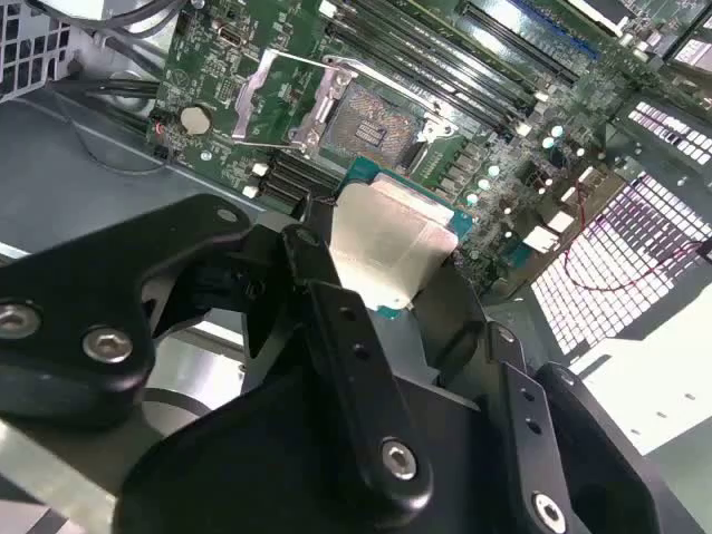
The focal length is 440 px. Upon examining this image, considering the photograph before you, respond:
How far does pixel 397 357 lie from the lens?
0.302m

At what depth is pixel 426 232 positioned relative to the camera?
0.143 meters

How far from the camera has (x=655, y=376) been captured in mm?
491

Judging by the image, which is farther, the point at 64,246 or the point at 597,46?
the point at 597,46

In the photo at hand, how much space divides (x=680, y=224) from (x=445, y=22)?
0.180 meters

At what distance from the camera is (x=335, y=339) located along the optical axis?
0.253ft

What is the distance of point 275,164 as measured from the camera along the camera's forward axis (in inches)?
12.95

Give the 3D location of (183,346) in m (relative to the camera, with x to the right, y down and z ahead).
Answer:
(-0.160, 0.074, 0.409)

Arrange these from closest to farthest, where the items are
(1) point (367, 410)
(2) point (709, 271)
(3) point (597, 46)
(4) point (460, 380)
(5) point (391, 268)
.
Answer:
(1) point (367, 410)
(4) point (460, 380)
(5) point (391, 268)
(2) point (709, 271)
(3) point (597, 46)

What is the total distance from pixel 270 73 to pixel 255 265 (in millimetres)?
236

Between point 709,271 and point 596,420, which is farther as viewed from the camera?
point 709,271

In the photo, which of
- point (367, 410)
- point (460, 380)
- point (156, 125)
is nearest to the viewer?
point (367, 410)

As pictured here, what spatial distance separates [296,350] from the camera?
0.089 meters

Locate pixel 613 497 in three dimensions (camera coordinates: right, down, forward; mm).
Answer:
(51, 45, 86)

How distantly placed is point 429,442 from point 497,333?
4.9 centimetres

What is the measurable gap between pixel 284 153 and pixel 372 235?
8.08 inches

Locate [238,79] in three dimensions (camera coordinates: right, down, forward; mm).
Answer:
(-80, -127, 298)

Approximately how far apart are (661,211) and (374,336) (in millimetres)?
260

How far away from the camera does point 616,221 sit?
294 mm

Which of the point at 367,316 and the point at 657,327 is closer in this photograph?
the point at 367,316

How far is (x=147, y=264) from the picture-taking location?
0.249 feet

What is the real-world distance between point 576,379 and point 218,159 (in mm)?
293

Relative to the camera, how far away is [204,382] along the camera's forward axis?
40.5 centimetres
